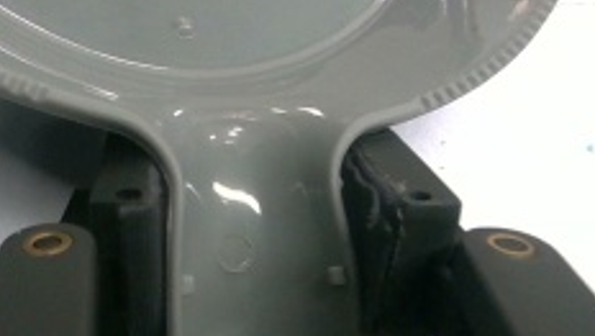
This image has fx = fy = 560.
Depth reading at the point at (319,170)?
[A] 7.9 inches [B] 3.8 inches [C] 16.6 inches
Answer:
B
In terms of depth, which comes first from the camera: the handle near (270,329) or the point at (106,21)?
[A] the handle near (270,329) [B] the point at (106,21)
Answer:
A
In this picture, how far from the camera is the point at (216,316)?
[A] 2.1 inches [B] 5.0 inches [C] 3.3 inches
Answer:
C
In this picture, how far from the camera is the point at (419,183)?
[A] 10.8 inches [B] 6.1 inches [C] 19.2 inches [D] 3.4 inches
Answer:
D
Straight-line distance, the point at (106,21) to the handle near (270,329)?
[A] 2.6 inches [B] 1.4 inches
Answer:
A
